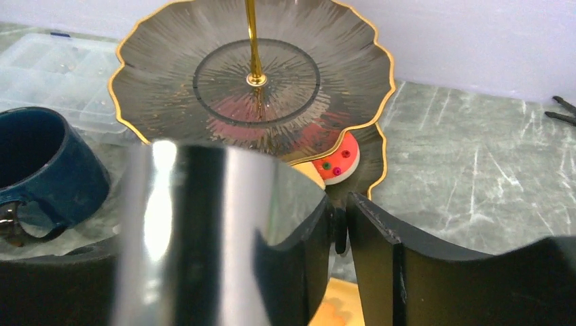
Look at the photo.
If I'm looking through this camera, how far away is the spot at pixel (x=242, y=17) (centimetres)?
The range from the camera to the spot at pixel (x=242, y=17) is 27.1 cm.

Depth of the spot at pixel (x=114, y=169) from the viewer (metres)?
The distance from the camera to the spot at pixel (x=114, y=169) is 0.327 m.

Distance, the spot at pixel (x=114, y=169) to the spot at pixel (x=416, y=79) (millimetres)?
Between the spot at pixel (x=114, y=169) and the spot at pixel (x=416, y=79), the distance is 407 mm.

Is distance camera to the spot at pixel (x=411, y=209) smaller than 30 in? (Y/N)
Y

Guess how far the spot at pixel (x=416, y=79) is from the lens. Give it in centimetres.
In this image, the depth of the spot at pixel (x=416, y=79) is roughly 41.9 cm.

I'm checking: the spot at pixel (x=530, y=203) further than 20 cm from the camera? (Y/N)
Y

